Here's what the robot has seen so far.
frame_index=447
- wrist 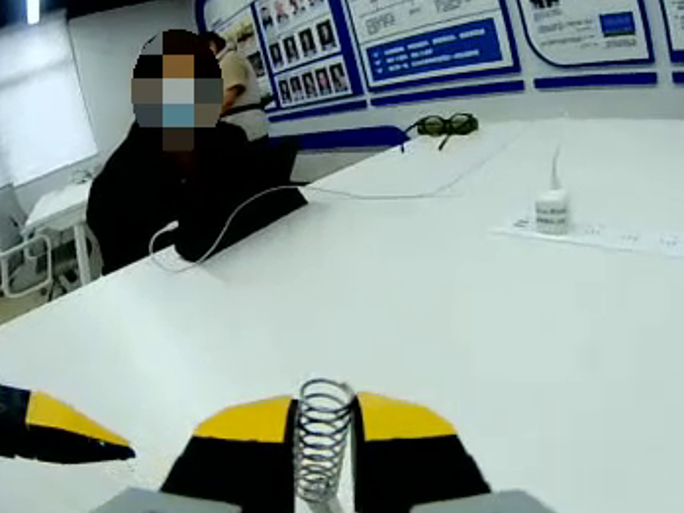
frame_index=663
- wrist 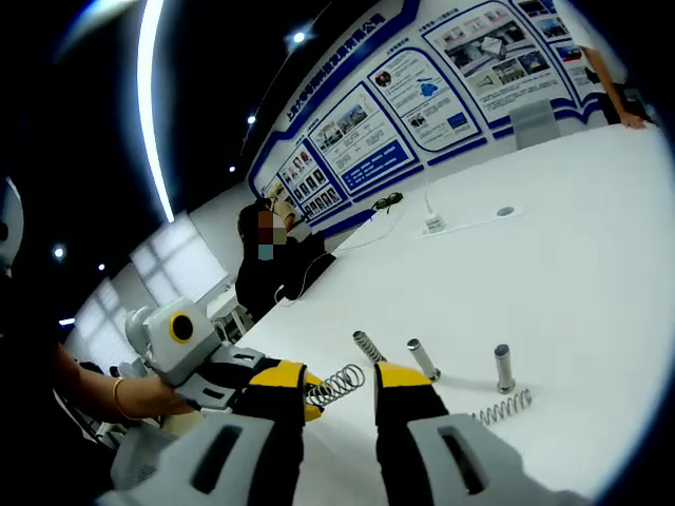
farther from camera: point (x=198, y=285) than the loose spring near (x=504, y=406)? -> yes
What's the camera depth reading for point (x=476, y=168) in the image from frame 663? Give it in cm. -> 77
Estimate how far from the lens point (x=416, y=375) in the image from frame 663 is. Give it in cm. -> 8
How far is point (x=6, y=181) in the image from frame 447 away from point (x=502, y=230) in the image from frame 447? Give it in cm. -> 461
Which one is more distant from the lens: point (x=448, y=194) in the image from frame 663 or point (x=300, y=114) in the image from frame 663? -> point (x=300, y=114) in the image from frame 663
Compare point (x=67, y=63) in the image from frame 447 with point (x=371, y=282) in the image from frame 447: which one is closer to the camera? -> point (x=371, y=282) in the image from frame 447
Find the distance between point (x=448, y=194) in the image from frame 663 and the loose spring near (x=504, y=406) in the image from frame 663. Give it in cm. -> 71
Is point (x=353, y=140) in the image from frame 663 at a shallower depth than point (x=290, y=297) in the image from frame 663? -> no
